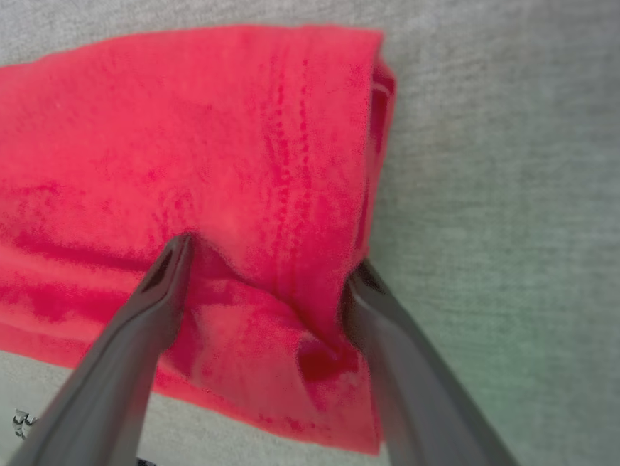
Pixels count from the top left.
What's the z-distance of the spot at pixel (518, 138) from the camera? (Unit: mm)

about 83 mm

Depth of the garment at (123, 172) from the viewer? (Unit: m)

about 0.108 m

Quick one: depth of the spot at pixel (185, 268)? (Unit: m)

about 0.092 m

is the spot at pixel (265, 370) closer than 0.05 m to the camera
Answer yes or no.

no

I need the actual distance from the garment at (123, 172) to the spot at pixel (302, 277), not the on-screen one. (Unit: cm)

about 7.0 cm

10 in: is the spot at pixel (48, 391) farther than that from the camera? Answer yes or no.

no

